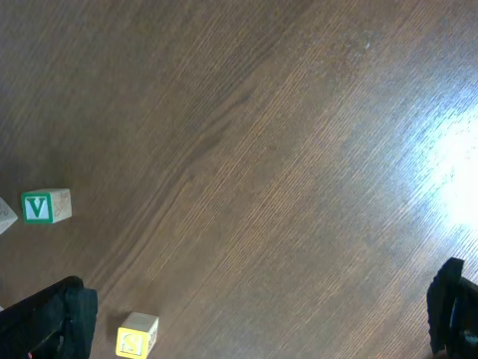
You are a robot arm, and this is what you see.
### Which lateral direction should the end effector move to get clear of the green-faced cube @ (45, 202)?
Right.

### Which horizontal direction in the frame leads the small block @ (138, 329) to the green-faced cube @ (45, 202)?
Left.

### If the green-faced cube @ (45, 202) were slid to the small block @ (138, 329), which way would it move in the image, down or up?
Down.

